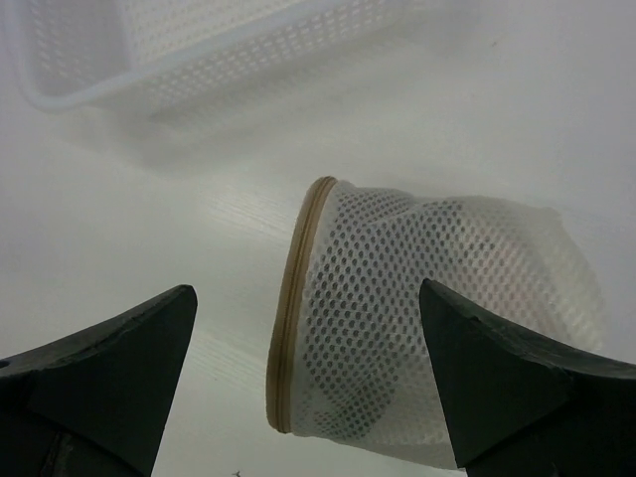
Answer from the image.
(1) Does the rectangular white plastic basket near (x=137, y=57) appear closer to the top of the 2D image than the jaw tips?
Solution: Yes.
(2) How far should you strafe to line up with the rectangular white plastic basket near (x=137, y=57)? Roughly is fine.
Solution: 188 millimeters left, approximately.
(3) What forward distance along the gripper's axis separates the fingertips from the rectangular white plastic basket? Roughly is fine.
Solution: 338 millimeters from the fingertips.
